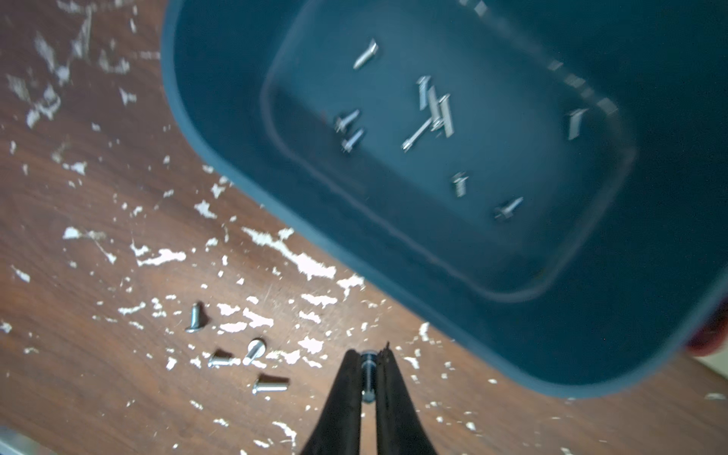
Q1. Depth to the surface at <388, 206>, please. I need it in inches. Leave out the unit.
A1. 6.6

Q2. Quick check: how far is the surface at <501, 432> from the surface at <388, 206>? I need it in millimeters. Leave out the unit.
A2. 172

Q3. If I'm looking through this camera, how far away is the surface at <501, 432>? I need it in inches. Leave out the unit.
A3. 7.2

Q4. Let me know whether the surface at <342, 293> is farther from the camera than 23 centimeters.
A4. No

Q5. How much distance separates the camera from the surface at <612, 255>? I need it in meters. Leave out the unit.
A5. 0.144

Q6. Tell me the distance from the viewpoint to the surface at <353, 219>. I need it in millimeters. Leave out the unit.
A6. 162

